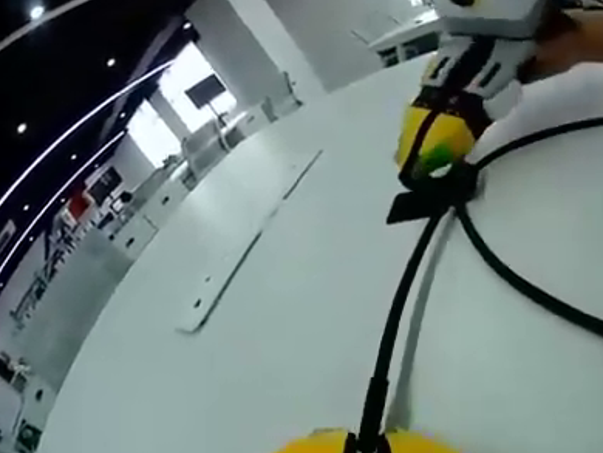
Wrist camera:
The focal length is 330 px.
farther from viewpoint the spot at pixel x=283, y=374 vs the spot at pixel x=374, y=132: the spot at pixel x=374, y=132
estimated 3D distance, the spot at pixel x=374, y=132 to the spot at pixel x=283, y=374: 304 millimetres
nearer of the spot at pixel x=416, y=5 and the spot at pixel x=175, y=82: the spot at pixel x=416, y=5
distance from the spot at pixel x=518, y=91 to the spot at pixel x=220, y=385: 280 millimetres
